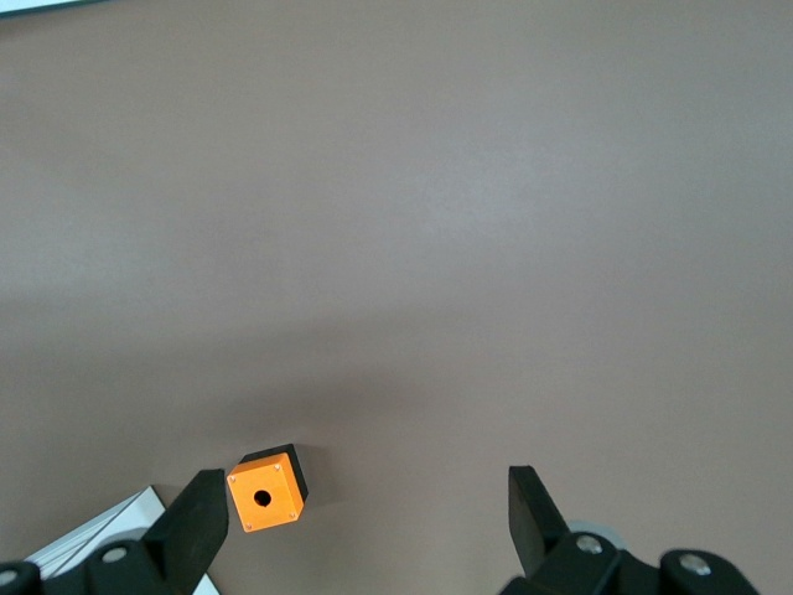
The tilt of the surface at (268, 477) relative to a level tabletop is 5°.
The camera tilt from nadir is 6°.
